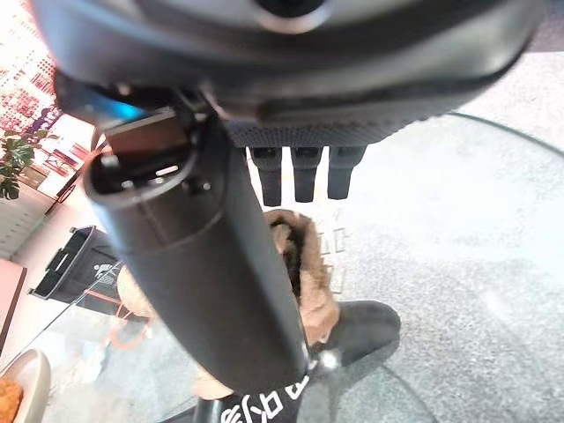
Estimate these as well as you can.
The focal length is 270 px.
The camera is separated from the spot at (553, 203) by 16.7 inches.
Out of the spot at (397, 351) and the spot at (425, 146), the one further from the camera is the spot at (425, 146).
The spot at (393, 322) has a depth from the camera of 18.2 inches.
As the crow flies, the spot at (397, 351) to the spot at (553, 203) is 14.0 inches.
